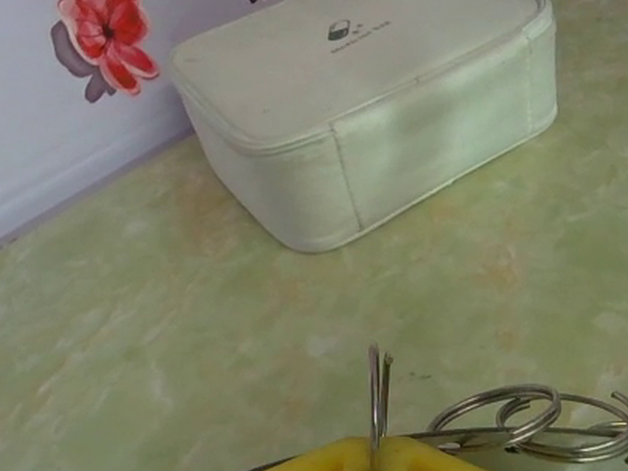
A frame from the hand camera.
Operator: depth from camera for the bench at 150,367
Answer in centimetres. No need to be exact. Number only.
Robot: 39
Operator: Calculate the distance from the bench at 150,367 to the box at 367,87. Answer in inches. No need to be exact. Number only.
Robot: 9
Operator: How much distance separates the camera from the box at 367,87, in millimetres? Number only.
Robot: 393
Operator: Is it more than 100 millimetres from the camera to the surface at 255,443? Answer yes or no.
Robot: Yes.
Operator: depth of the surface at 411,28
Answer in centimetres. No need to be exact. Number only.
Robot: 44
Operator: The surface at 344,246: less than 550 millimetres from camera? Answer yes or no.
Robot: Yes.
